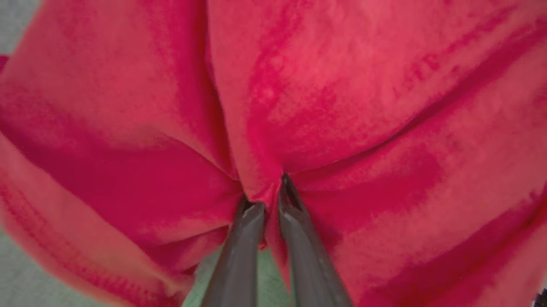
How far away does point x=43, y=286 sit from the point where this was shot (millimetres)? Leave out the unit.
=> 95
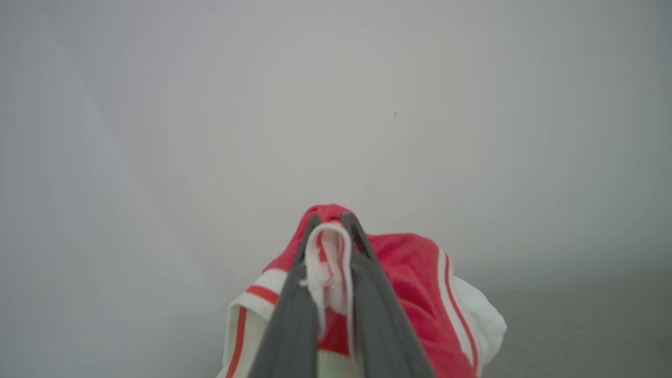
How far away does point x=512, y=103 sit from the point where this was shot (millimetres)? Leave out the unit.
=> 397
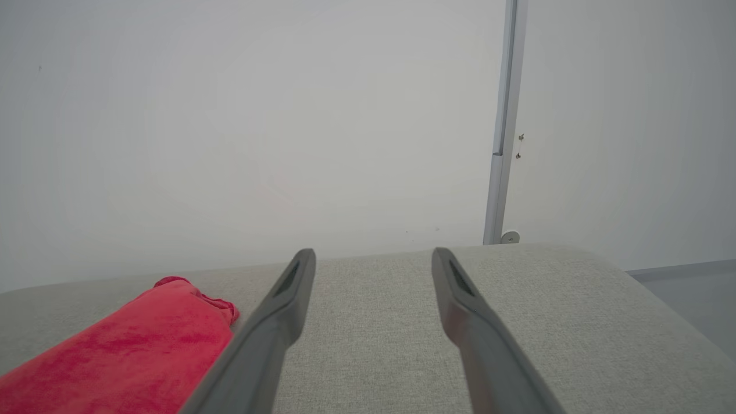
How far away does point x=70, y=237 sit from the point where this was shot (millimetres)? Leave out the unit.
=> 568
